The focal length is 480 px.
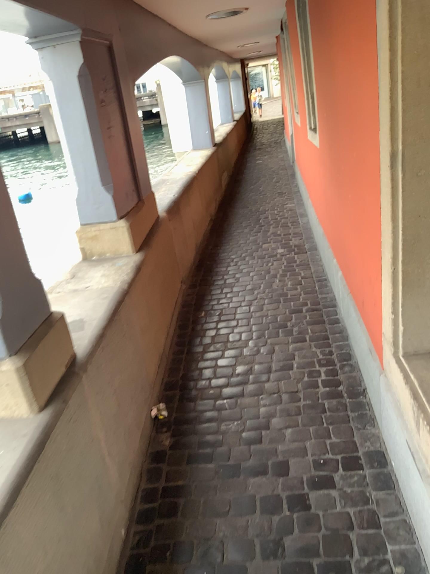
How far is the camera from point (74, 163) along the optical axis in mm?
2514

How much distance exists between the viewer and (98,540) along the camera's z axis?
157 cm

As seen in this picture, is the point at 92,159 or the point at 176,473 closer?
the point at 176,473

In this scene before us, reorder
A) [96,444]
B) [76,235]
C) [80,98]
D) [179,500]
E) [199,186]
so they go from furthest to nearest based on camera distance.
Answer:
[199,186] > [76,235] > [80,98] > [179,500] > [96,444]

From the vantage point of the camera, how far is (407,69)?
1339 mm

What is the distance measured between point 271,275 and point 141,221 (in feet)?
4.04

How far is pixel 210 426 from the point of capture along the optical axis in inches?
89.4

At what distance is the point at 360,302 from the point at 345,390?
1.49ft

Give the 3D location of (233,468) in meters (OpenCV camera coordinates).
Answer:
(0.08, 0.78, 1.99)

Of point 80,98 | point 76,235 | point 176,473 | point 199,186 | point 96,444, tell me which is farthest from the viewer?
point 199,186

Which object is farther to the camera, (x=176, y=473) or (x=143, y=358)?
(x=143, y=358)

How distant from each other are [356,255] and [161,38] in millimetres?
2862

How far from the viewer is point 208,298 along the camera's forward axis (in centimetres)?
359

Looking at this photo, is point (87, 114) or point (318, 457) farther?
point (87, 114)

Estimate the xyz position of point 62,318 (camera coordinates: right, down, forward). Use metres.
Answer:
(-0.53, 0.13, 1.69)

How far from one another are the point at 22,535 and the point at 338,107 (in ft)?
6.83

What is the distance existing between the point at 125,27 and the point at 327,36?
1.45 metres

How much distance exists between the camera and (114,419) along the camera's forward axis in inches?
72.9

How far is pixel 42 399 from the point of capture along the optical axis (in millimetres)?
1397

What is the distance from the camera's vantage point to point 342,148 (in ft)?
7.46

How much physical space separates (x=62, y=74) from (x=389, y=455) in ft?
7.25

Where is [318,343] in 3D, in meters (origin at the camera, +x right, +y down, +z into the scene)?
(0.60, 0.36, 2.78)

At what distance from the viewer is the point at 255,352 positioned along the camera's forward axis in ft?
9.19
